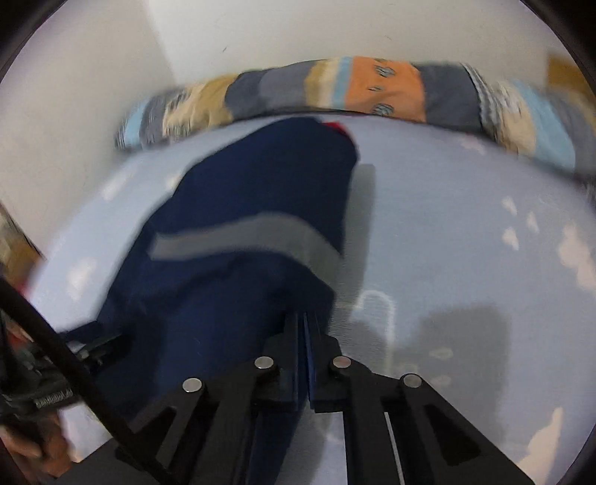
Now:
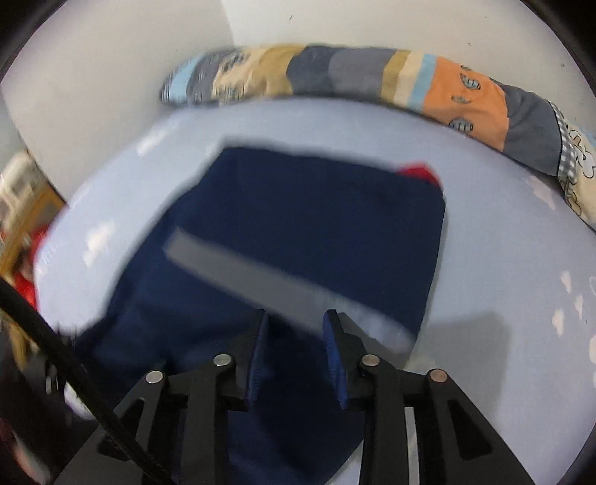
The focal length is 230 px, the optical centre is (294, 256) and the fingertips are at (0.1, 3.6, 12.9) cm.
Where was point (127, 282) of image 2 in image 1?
[117, 292]
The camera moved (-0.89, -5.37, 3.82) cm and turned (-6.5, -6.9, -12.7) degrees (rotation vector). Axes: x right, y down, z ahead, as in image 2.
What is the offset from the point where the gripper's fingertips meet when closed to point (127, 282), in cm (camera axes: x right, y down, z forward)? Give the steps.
In image 1: (117, 292)
Lens distortion: too large to triangulate
Depth by eye: about 18.3 cm
Right of the camera: about -16.5 cm
Down from the camera: about 2.6 cm
Offset = (right, down, depth) - fingertips = (-16.5, 2.6, 18.3) - (0.1, 3.6, 12.9) = (-16.6, -1.0, 5.4) cm
Between the fingers? no
